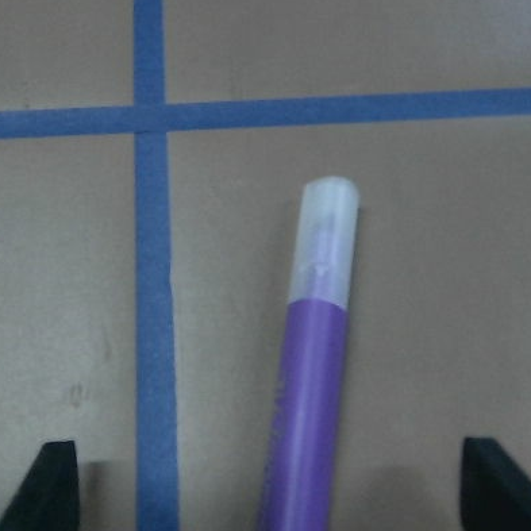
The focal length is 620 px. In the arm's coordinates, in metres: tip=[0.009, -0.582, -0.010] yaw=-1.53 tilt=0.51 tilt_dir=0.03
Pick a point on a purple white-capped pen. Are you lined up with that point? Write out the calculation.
Purple white-capped pen: pixel (315, 368)
Going straight down, the gripper lands at: (271, 445)
Error right in the picture ~ 0.010 m
Error up in the picture ~ 0.017 m
Picture right, in the arm's axes = (cos(yaw), sin(yaw)) = (cos(-1.53), sin(-1.53)) = (0.041, -0.999)
Picture up, in the arm's axes = (-sin(yaw), cos(yaw)) = (0.999, 0.041)
Move = error right * picture right + error up * picture up = 0.010 * (0.041, -0.999) + 0.017 * (0.999, 0.041) = (0.017, -0.009) m
Target = tip + move = (0.009, -0.582) + (0.017, -0.009) = (0.026, -0.591) m
Distance to move = sqrt(0.017**2 + (-0.009)**2) = 0.019 m
Lined up (within 0.02 m)? 0.019 < 0.02, so yes
